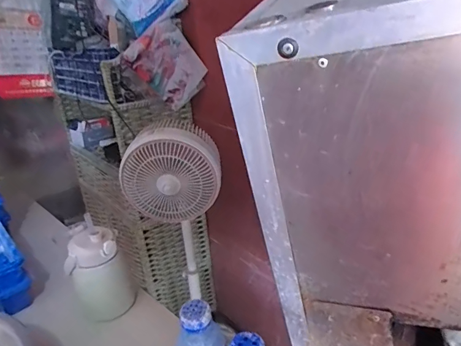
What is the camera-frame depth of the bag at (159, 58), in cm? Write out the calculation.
Opposite edges: (137, 38), (189, 100)
Actual span across the line of sight ≈ 24.9 cm
Span in pixels = sqrt((189 - 137)^2 + (100 - 38)^2) = 81 px
Focal length ≈ 390 px
Distance = focal length * actual span / span in pixels = 390 * 24.9 / 81 = 119.9 cm
